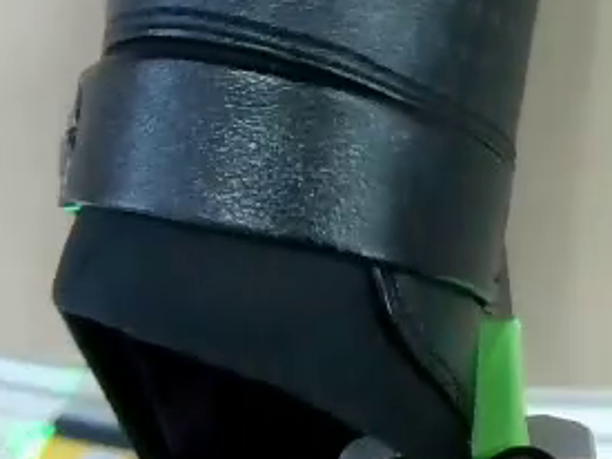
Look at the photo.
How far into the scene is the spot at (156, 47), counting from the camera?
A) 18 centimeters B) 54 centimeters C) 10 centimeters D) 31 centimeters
C) 10 centimeters
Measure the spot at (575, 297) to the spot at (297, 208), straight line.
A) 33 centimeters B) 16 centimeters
B) 16 centimeters
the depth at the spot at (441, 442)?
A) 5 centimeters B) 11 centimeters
B) 11 centimeters
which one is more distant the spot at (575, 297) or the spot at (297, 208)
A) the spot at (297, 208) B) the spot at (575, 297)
B) the spot at (575, 297)
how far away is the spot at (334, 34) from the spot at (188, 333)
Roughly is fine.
4 centimeters
